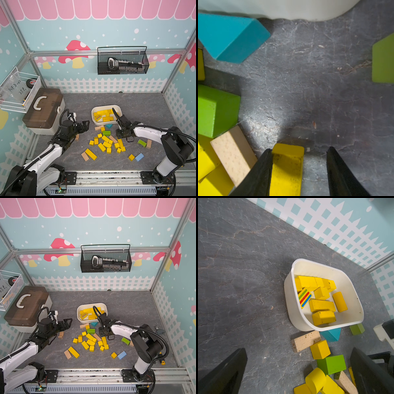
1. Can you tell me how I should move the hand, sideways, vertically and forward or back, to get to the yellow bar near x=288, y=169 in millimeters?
left 9 mm, down 12 mm, back 2 mm
